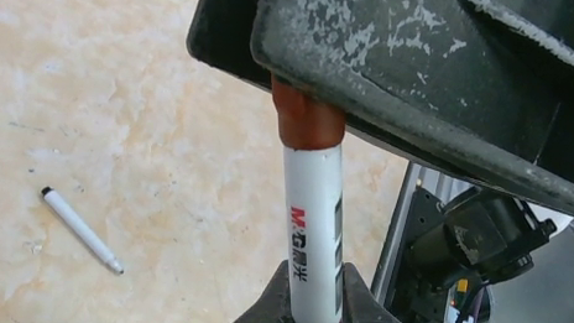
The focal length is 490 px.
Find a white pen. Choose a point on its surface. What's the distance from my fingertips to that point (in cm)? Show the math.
Where the fingertips would meet: at (321, 274), depth ≈ 14.9 cm
White pen: at (55, 199), depth ≈ 35.4 cm
Forward = object depth − fingertip depth = 35.4 − 14.9 = 20.5 cm
Right of the fingertips ≈ -19.5 cm
Down from the fingertips ≈ -2.8 cm
Straight-line distance = √(forward² + right² + down²) = √(20.5² + (-19.5)² + (-2.8)²) = 28.4 cm
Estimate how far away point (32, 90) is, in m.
0.389
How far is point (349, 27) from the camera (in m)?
0.067
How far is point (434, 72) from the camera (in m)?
0.078
